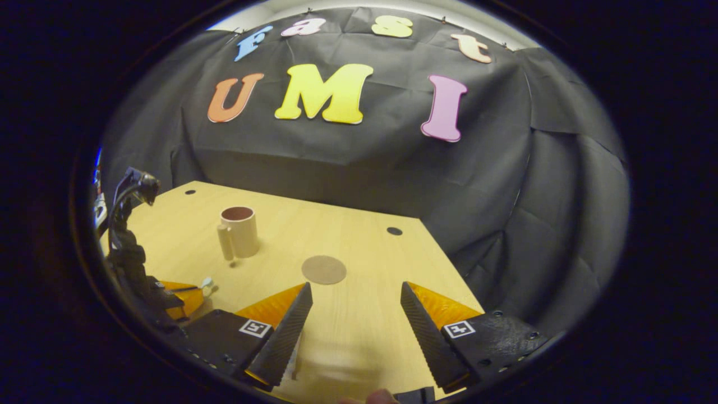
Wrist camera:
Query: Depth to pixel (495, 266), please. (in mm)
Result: 627 millimeters.
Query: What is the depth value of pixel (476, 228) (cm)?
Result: 66.0 centimeters.
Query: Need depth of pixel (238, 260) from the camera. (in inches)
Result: 11.5 inches.
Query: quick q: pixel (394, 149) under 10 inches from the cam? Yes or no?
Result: No.
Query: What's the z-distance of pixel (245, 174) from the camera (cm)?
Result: 60.9 centimeters.
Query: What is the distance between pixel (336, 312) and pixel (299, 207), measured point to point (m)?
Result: 0.440 meters.
